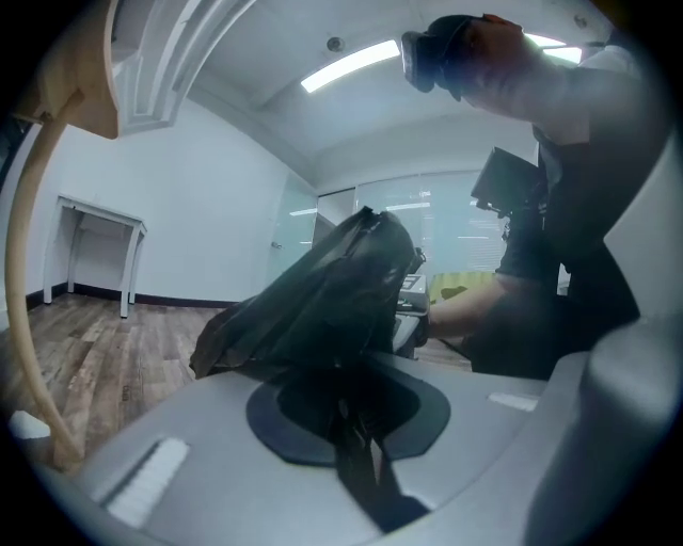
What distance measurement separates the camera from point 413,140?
219.5 cm

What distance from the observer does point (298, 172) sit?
2.812 m

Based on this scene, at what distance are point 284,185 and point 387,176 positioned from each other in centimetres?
180.8

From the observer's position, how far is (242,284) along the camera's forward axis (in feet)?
6.830

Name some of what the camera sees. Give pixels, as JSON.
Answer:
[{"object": "bag", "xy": [321, 309]}]

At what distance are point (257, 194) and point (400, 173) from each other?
2.328 m

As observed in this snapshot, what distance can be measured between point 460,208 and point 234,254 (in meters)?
3.228

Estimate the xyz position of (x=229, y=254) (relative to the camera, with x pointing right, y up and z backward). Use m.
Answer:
(-1.459, 0.214, -1.907)

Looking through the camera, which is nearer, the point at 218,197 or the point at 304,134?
the point at 218,197

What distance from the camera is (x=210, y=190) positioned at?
158.8cm

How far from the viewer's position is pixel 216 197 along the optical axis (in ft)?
5.454

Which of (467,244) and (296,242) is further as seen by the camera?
(296,242)

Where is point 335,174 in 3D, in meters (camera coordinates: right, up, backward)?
(-0.078, 1.960, -3.001)

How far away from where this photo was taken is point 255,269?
2244 millimetres

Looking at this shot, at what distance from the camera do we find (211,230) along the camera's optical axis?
167.3 cm

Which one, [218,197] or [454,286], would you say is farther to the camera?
[218,197]

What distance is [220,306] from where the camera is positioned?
1809mm

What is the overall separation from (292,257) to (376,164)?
2271 millimetres
